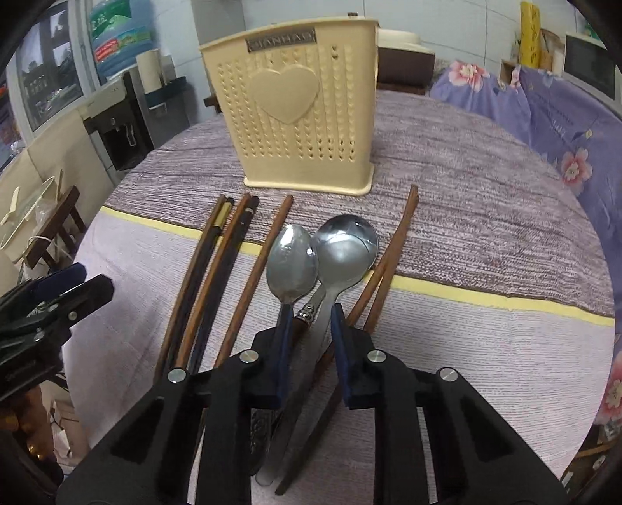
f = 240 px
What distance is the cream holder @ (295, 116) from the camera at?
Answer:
Its depth is about 168 millimeters.
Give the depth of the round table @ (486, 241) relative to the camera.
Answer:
It's about 165 millimeters away.
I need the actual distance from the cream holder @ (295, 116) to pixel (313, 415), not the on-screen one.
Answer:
The distance is about 204 millimeters.
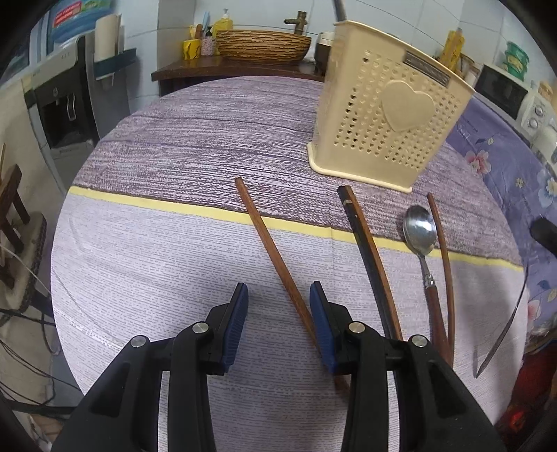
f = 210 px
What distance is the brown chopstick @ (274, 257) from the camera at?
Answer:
Its depth is about 147 millimeters.
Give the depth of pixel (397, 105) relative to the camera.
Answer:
It's about 139 millimeters away.
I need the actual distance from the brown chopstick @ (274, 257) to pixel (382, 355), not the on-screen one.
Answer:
The distance is about 99 millimeters.
